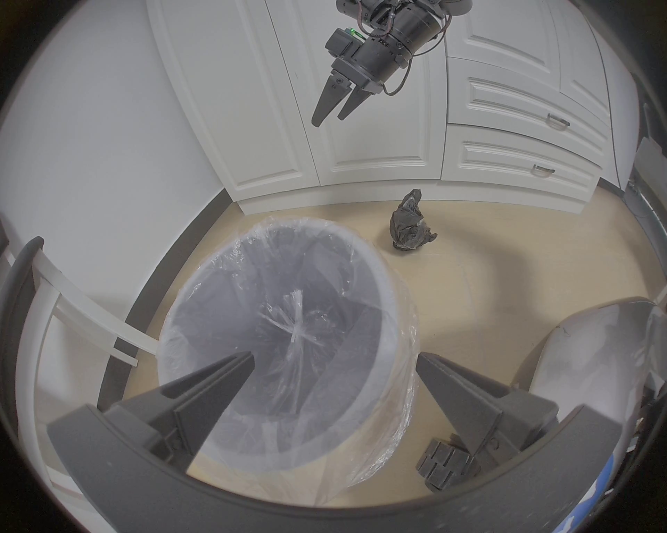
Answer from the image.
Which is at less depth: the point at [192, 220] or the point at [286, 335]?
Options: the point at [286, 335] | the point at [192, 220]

the point at [286, 335]

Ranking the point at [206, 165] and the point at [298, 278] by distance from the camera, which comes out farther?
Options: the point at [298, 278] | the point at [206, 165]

the point at [206, 165]

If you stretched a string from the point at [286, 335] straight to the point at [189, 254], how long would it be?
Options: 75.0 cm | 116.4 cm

75.0 cm

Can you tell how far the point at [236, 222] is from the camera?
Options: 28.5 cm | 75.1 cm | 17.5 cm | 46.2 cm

75.1 cm

